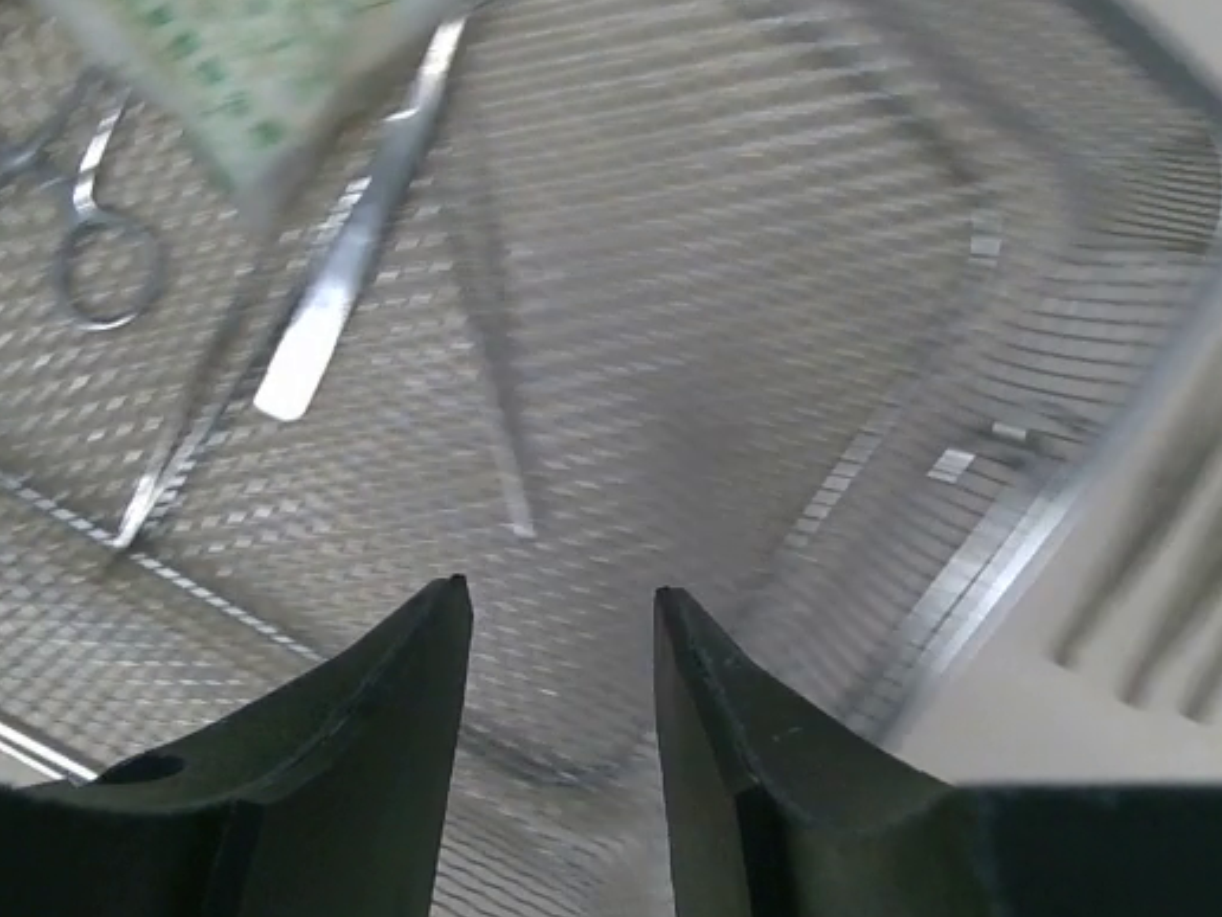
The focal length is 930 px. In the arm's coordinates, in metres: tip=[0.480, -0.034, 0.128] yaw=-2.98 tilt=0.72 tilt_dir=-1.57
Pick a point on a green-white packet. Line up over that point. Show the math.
Green-white packet: at (259, 27)
Where the gripper would land: (524, 489)
Error right in the picture ≈ -0.058 m
Error up in the picture ≈ 0.108 m
Picture right, in the arm's axes = (cos(yaw), sin(yaw)) = (cos(-2.98), sin(-2.98)) = (-0.987, -0.161)
Picture up, in the arm's axes = (-sin(yaw), cos(yaw)) = (0.161, -0.987)
Move = error right * picture right + error up * picture up = -0.058 * (-0.987, -0.161) + 0.108 * (0.161, -0.987) = (0.075, -0.097) m
Target = tip + move = (0.480, -0.034) + (0.075, -0.097) = (0.555, -0.131) m
Distance to move = sqrt(0.075^2 + (-0.097)^2) = 0.123 m
Lined up before the move (within 0.02 m)? 0.123 >= 0.02, so no
